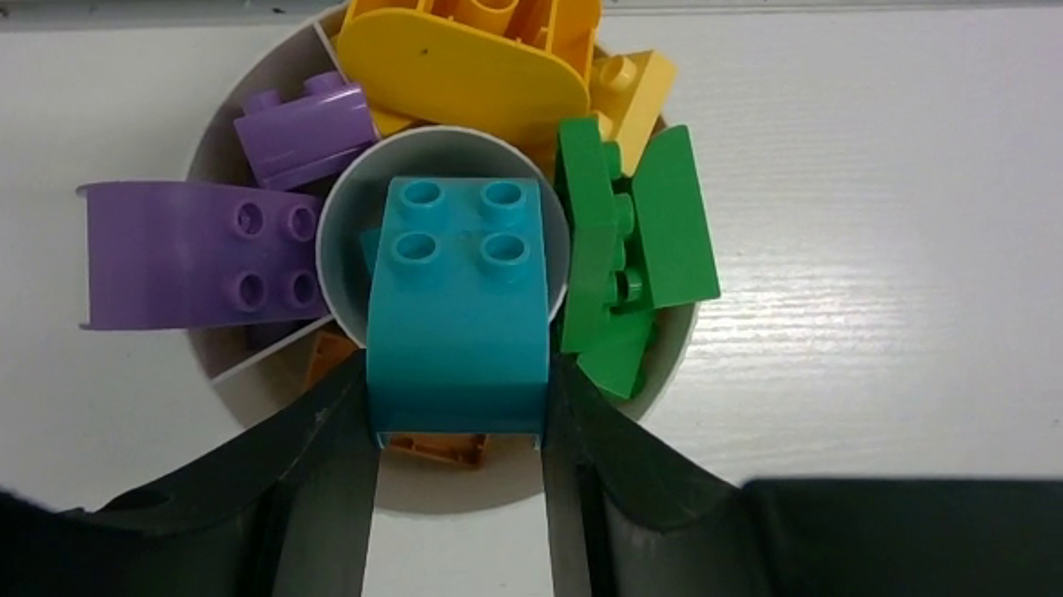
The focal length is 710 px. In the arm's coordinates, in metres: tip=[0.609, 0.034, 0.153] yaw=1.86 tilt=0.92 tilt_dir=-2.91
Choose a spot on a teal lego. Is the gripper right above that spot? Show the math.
Teal lego: pixel (456, 342)
Spot straight below the gripper: (459, 365)
Offset right in the picture ≈ -0.001 m
Offset up in the picture ≈ 0.006 m
Picture right, in the arm's axes = (cos(yaw), sin(yaw)) = (cos(1.86), sin(1.86)) = (-0.285, 0.958)
Picture up, in the arm's axes = (-sin(yaw), cos(yaw)) = (-0.958, -0.285)
Move = offset right · picture right + offset up · picture up = -0.001 · (-0.285, 0.958) + 0.006 · (-0.958, -0.285) = (-0.005, -0.003) m
Target = tip + move = (0.609, 0.034) + (-0.005, -0.003) = (0.604, 0.031) m
Length of the move = √((-0.005)² + (-0.003)²) = 0.006 m
Lined up (within 0.02 m)? 0.006 < 0.02, so yes
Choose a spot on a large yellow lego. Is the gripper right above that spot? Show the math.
Large yellow lego: pixel (468, 31)
Spot straight below the gripper: (459, 365)
Offset right in the picture ≈ 0.003 m
Offset up in the picture ≈ 0.072 m
Picture right, in the arm's axes = (cos(yaw), sin(yaw)) = (cos(1.86), sin(1.86)) = (-0.285, 0.958)
Picture up, in the arm's axes = (-sin(yaw), cos(yaw)) = (-0.958, -0.285)
Move = offset right · picture right + offset up · picture up = 0.003 · (-0.285, 0.958) + 0.072 · (-0.958, -0.285) = (-0.070, -0.018) m
Target = tip + move = (0.609, 0.034) + (-0.070, -0.018) = (0.539, 0.016) m
Length of the move = √((-0.070)² + (-0.018)²) = 0.072 m
Lined up (within 0.02 m)? 0.072 ≥ 0.02, so no
